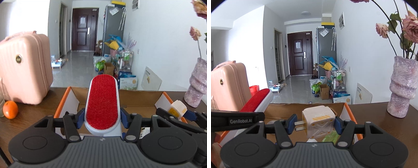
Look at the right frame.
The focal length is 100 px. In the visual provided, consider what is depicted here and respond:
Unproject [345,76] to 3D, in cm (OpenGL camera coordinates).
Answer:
(57.1, 31.5, -176.1)

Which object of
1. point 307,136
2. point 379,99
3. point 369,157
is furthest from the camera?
point 379,99

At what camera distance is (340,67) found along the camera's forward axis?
2007mm

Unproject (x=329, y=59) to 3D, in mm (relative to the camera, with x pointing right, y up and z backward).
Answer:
(356, 842, -2281)

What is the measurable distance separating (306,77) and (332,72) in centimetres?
238.7

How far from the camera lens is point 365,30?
820 mm

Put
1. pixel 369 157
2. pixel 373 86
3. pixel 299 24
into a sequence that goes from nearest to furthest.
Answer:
1. pixel 369 157
2. pixel 373 86
3. pixel 299 24

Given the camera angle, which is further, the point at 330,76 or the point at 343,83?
the point at 330,76

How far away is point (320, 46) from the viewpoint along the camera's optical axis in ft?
8.268

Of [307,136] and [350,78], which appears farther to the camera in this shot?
[350,78]

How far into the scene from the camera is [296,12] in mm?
2518

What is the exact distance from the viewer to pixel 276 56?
10.339ft

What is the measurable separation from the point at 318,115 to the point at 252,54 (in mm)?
2854

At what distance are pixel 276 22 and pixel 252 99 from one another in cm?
380.8

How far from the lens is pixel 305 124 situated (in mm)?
118

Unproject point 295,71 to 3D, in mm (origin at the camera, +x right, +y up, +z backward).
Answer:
(-942, 1063, -4474)

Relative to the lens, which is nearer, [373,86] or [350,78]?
[373,86]

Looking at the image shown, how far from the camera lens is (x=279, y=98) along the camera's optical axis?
2306 mm

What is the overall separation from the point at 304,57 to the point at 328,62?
2211 millimetres

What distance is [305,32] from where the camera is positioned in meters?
3.745

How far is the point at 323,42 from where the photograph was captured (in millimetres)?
2461

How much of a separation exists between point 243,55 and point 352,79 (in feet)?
9.514

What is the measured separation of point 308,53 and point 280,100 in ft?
9.312
